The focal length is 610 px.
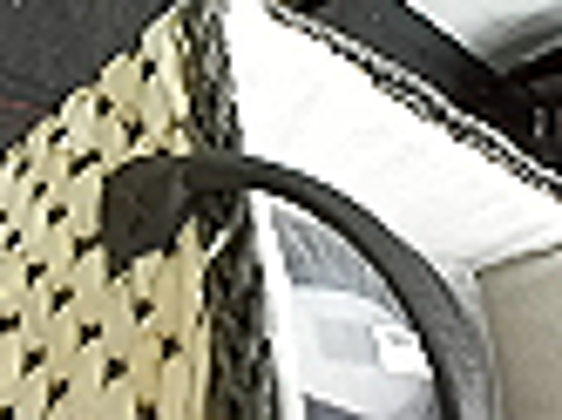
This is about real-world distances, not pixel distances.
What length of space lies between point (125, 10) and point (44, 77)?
232 millimetres

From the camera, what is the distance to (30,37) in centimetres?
98.2

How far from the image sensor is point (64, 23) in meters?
1.03

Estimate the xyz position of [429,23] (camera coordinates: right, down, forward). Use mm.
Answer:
(472, -590, 1875)

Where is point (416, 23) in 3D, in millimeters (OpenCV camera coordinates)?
(417, -574, 1826)

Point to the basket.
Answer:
(77, 348)

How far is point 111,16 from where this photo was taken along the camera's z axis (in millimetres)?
1102

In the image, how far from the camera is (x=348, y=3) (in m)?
1.60

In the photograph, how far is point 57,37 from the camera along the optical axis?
1.02 metres

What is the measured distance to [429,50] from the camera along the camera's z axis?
6.095 ft

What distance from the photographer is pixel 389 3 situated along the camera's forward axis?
173.9 centimetres

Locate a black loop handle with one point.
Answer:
(389,247)

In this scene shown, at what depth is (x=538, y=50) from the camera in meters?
1.98
